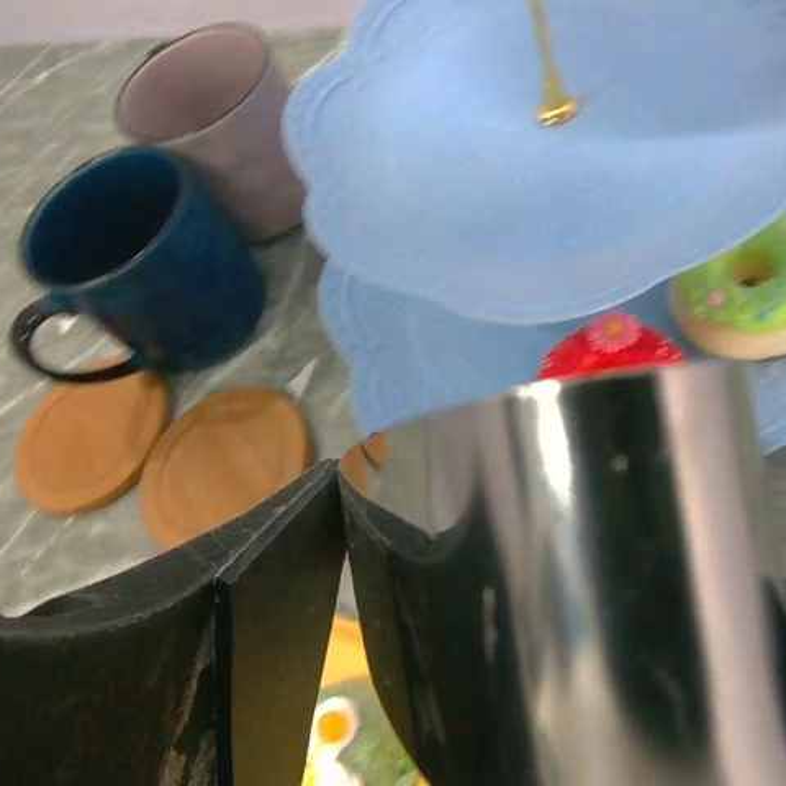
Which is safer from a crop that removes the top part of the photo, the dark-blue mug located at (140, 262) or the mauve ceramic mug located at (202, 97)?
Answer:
the dark-blue mug
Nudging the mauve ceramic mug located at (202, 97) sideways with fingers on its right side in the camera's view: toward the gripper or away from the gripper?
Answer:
away from the gripper
